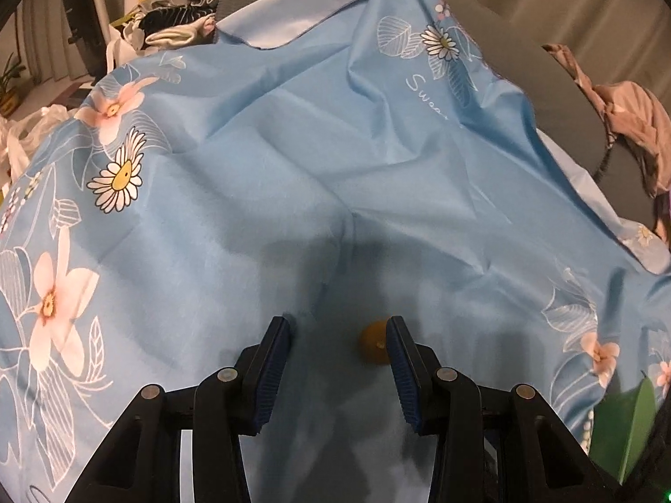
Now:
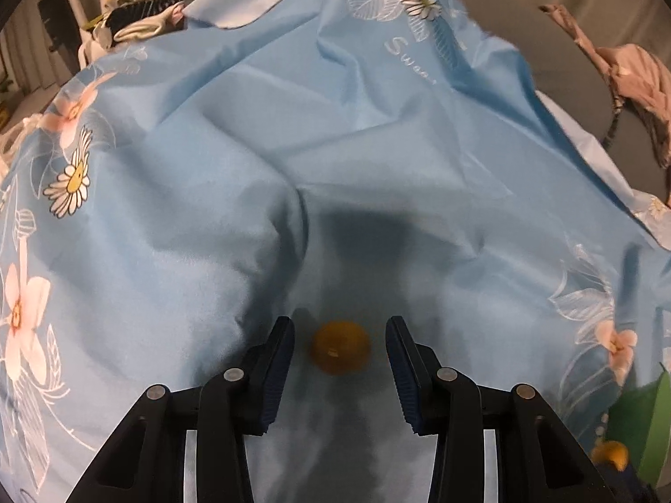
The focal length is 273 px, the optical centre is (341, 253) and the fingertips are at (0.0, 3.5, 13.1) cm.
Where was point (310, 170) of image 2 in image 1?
[352, 196]
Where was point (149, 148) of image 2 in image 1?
[204, 158]
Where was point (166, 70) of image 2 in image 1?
[211, 84]
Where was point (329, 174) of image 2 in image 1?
[368, 201]
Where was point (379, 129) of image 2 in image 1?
[405, 164]
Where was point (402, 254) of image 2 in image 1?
[422, 271]
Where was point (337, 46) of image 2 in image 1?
[366, 80]
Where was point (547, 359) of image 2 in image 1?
[538, 364]
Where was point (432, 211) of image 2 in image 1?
[448, 236]
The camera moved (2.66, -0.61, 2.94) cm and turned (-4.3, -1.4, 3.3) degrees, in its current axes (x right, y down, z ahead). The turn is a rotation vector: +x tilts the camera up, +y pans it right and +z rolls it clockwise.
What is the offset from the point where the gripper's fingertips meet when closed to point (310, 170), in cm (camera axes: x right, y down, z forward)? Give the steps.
Match in image 1: (352, 196)
Lens distortion: small
Without the rotation = (352, 196) rotated by (4.3, 1.4, -3.3) degrees = (355, 173)
Shift in x = 355 - 310 = 45 px
Pixels from centre = 355 - 341 = 14 px
Depth = (focal length × move right - pixels from centre × move ahead) / shift = (273 × 2.66 - 14 × 2.94) / 45 = (726.18 - 41.16) / 45 = 685.02 / 45 = 15.2 cm
Right of the camera ≈ -1.8 cm
Down from the camera ≈ -4.8 cm
From the fingertips = (right, down, depth) - fingertips = (-1.8, -4.8, 15.2) - (0.0, 3.5, 13.1) = (-1.8, -8.3, 2.1) cm
Would the fingertips close on that exact spot? no
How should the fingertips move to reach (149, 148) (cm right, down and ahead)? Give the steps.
Match in image 1: (204, 158)
Lens distortion: too large to triangulate
Estimated depth ≈ 13.8 cm
Right of the camera ≈ -12.7 cm
Down from the camera ≈ -6.9 cm
From the fingertips = (right, down, depth) - fingertips = (-12.7, -6.9, 13.8) - (0.0, 3.5, 13.1) = (-12.7, -10.4, 0.7) cm
Would the fingertips close on that exact spot? no
